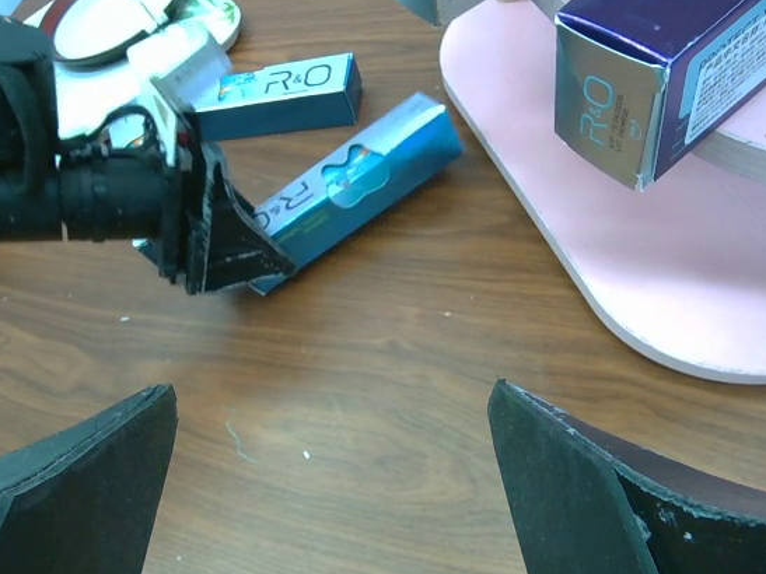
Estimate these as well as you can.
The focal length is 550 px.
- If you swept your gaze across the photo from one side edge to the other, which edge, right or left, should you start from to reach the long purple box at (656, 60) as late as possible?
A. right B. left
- B
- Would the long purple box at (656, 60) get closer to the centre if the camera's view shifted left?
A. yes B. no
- B
